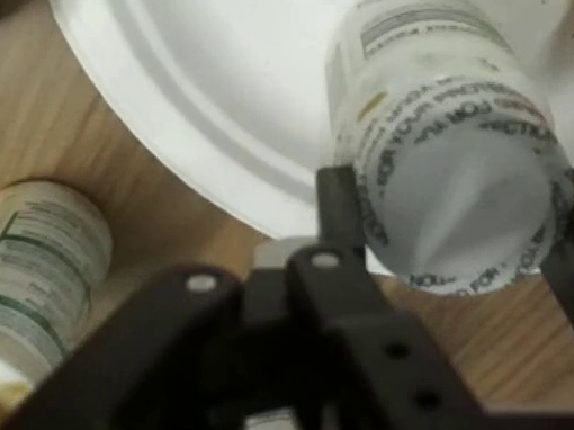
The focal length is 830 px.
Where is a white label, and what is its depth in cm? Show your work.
Location: (419, 46)
Opposite edges: (354, 173), (537, 96)
Size in pixels = √((537 − 354)² + (173 − 96)²) = 199 px
True size ≈ 3.6 cm
Depth = focal length × true size / size in pixels = 830 × 3.6 / 199 = 15.0 cm
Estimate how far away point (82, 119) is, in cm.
23.9
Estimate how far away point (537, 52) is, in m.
0.224
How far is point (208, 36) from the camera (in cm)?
21.7
